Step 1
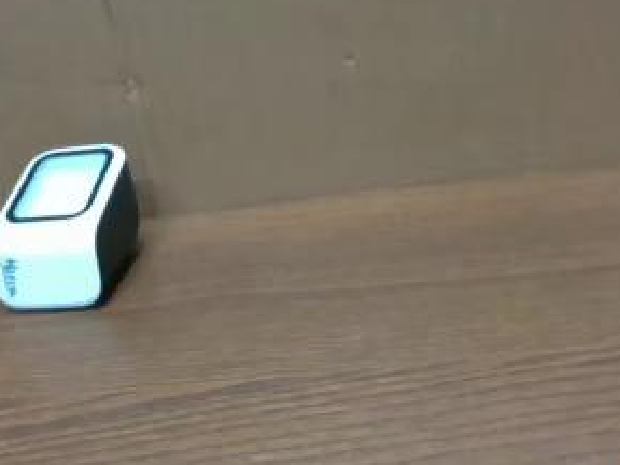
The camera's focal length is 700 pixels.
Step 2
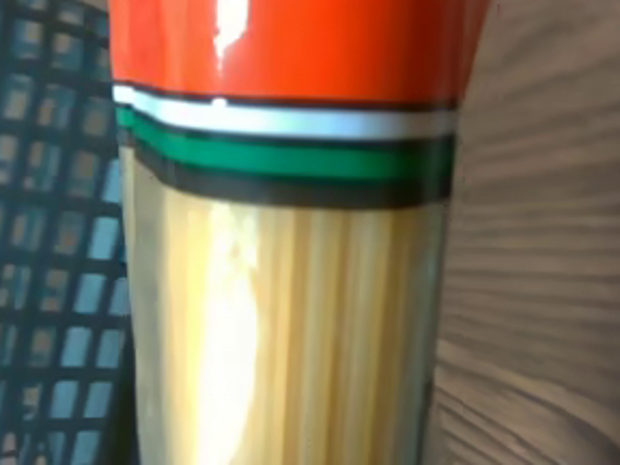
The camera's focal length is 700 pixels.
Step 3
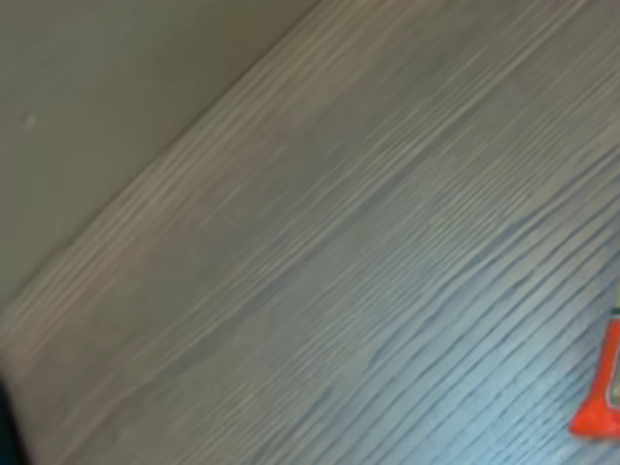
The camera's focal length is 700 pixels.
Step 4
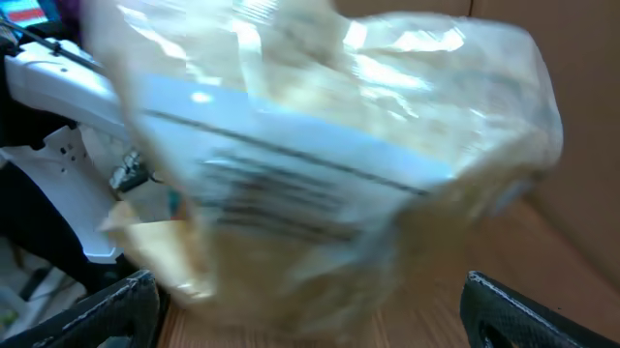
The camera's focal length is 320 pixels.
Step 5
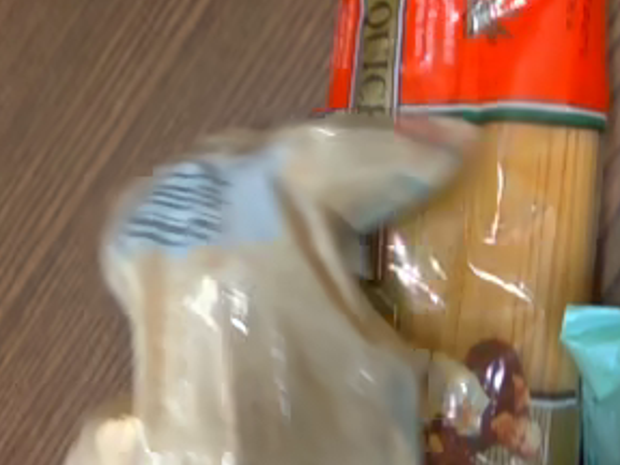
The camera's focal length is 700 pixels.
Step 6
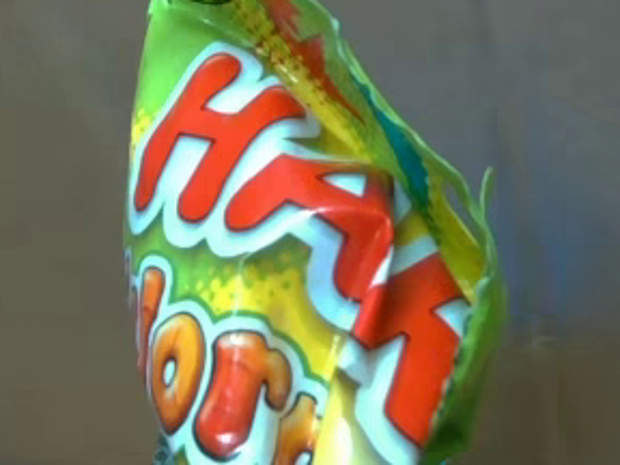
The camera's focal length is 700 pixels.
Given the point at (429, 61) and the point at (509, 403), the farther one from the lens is the point at (509, 403).
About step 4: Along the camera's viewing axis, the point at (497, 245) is 60.4 centimeters out.
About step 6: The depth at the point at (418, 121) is 21.6 centimeters.
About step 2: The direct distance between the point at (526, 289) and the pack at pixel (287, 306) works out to 19.4 centimeters.
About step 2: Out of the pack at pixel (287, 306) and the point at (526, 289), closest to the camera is the pack at pixel (287, 306).
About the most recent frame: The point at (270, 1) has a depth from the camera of 8.4 centimeters.
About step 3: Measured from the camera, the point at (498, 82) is 49.9 centimeters away.
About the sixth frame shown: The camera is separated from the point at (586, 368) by 26.3 centimeters.
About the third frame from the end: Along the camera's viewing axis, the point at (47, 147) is 36.8 centimeters out.
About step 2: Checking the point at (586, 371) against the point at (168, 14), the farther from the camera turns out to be the point at (586, 371).
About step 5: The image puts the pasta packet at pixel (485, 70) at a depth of 19.4 centimeters.
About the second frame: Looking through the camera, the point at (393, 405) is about 5.5 centimeters away.
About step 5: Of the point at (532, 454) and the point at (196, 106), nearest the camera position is the point at (532, 454).
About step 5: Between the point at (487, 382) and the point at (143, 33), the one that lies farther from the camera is the point at (143, 33).
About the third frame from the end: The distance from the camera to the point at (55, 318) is 6.4 centimeters.
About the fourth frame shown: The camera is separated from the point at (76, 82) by 29.8 centimeters.
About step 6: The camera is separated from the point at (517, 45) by 19.3 centimeters.
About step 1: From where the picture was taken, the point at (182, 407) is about 40.0 centimeters away.
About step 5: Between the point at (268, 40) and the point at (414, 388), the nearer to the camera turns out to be the point at (414, 388).
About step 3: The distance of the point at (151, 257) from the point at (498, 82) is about 30.0 centimeters.
